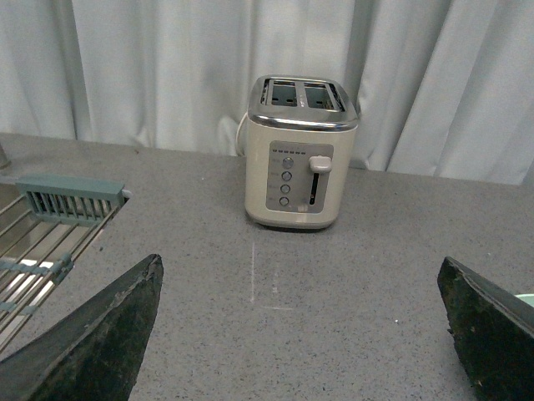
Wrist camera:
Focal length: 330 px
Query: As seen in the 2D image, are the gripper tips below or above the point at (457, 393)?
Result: above
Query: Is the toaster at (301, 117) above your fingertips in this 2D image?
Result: yes
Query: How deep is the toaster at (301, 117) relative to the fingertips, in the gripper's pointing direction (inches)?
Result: 13.7 in
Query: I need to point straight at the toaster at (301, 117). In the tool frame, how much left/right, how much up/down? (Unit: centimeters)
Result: 3.5 cm to the right and 4.9 cm down
